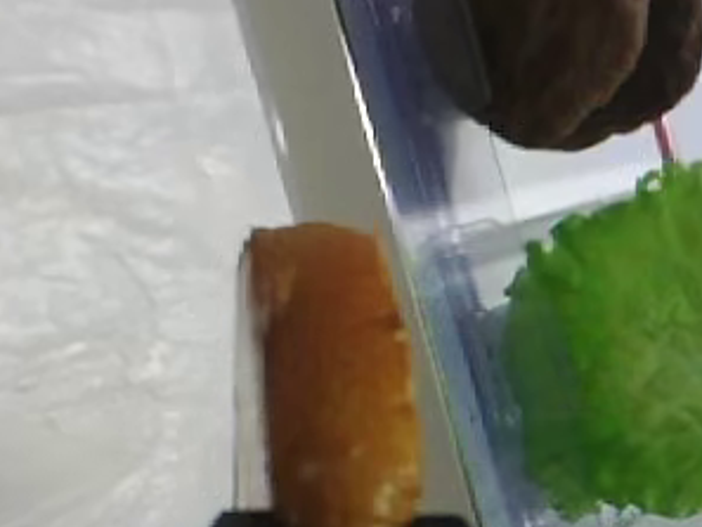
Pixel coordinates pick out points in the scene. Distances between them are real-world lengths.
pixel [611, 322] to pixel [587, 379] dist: 21 millimeters.
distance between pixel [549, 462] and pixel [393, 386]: 263 millimeters.
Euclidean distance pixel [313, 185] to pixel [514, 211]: 102 millimeters.
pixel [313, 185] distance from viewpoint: 324 millimeters.
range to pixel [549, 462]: 369 millimeters.
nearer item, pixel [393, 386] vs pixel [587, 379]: Pixel [393, 386].
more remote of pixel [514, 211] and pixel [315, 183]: Pixel [514, 211].
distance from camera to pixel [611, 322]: 346 millimeters.
